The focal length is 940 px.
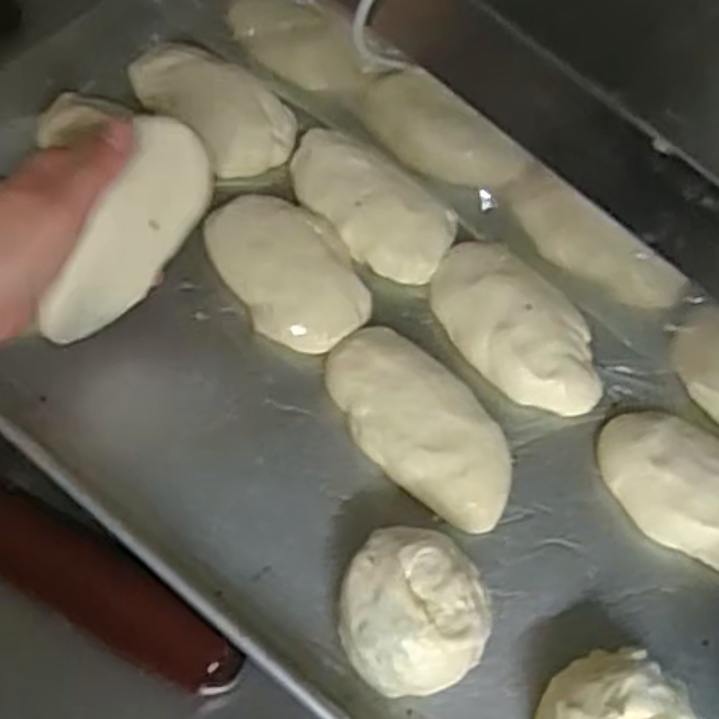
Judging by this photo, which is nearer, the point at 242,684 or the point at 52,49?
the point at 242,684

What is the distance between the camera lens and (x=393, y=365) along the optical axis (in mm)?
526

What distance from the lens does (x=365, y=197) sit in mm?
579

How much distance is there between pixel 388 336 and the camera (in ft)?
1.778

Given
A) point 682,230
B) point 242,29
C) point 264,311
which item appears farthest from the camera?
point 242,29

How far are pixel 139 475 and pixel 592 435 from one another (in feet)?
0.854

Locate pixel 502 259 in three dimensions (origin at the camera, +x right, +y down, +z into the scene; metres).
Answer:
(0.087, -0.061, 0.572)

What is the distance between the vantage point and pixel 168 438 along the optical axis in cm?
52.8

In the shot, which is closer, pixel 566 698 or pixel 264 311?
pixel 566 698

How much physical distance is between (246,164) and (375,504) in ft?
0.810

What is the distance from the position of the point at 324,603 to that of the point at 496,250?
0.240 m

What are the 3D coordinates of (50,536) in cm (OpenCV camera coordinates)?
(-15.5, 8.9, 47.0)

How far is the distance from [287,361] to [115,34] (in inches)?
10.94

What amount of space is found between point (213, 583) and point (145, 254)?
172 millimetres

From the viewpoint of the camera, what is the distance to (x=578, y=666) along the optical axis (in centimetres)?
44.9

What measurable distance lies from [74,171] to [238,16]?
237 millimetres

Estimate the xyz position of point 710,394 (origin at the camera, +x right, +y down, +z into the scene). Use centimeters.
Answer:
(20.5, 2.1, 54.5)

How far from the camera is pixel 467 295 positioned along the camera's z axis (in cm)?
55.6

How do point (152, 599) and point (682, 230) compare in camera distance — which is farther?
point (152, 599)

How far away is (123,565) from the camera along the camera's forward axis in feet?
1.506

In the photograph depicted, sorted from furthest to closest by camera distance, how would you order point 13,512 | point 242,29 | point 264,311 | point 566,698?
point 242,29
point 264,311
point 13,512
point 566,698

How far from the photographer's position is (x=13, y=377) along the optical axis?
21.06 inches

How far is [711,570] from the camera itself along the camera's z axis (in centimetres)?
51.0
